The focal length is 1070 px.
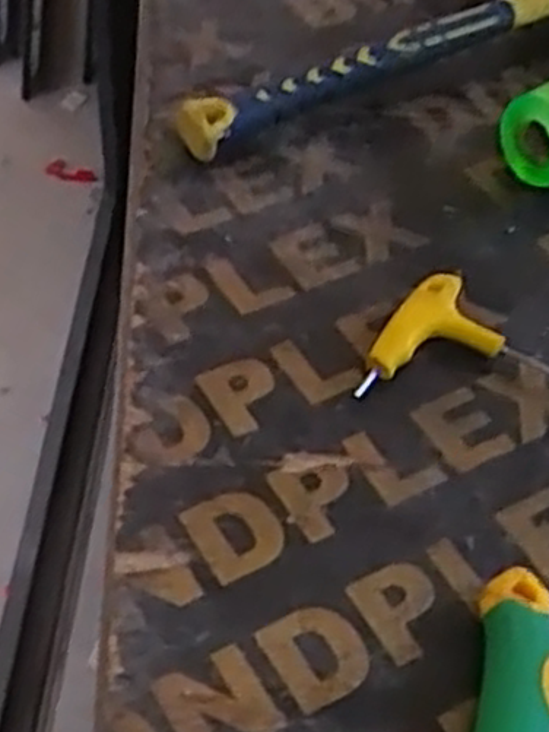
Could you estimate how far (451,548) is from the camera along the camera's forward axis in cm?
38.1

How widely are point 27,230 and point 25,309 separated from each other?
17.9 cm

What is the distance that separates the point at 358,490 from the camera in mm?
393

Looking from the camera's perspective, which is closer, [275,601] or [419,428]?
[275,601]

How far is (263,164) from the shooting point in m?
0.511

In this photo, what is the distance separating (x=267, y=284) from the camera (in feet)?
1.499

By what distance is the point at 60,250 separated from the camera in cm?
164.2

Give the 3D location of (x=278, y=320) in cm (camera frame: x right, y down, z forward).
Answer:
(0.1, -1.8, 44.6)

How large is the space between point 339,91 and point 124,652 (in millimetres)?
313

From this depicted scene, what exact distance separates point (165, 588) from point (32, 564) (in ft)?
2.263

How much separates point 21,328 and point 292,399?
1194mm

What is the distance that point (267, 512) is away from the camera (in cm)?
38.5

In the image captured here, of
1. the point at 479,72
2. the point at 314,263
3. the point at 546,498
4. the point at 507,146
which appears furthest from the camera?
the point at 479,72

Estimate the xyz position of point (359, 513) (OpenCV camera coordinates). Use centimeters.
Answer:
(3.1, 5.4, 38.7)

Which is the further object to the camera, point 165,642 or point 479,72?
point 479,72

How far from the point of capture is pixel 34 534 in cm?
103.8

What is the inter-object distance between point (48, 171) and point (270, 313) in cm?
140.0

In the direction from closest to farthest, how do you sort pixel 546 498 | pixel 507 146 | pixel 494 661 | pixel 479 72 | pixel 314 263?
pixel 494 661 → pixel 546 498 → pixel 314 263 → pixel 507 146 → pixel 479 72

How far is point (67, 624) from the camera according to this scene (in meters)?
0.998

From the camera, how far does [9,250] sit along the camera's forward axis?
1.642 metres

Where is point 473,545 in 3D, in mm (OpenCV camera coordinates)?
(71, 65, 385)

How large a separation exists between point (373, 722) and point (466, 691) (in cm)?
3.4

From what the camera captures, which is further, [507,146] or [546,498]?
[507,146]
